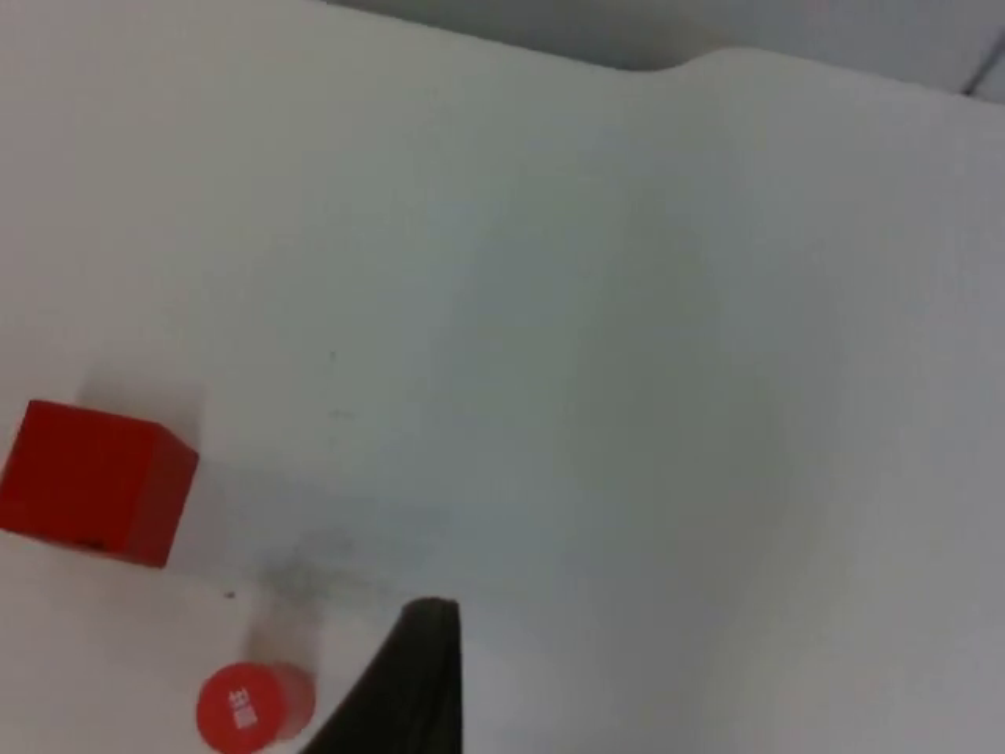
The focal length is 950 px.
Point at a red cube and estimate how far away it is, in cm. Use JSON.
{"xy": [95, 479], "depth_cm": 34.4}
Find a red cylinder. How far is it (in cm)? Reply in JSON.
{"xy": [250, 707], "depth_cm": 31.0}
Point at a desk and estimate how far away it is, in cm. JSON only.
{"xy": [628, 314], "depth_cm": 42.6}
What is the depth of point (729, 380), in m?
0.416
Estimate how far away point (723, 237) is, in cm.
43.9
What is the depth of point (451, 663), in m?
0.097
